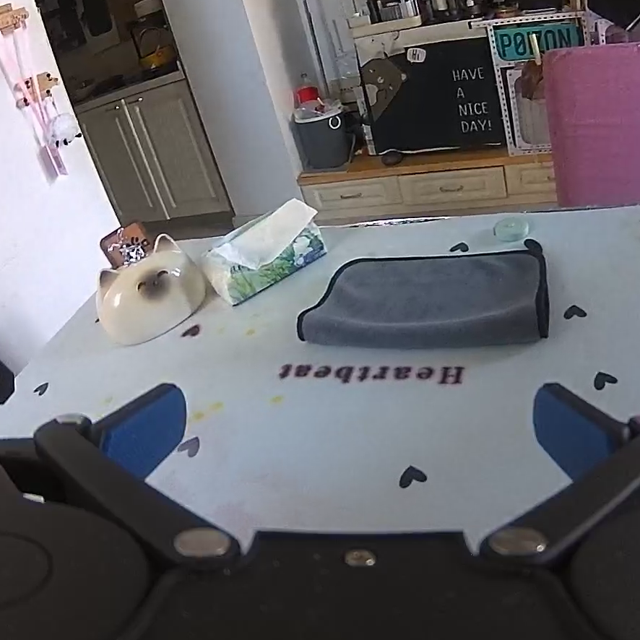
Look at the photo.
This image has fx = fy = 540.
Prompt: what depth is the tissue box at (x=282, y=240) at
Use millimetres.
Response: 787mm

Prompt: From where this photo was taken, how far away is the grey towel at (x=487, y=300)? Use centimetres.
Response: 63.2cm

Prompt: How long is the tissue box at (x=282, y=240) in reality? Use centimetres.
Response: 18.0cm

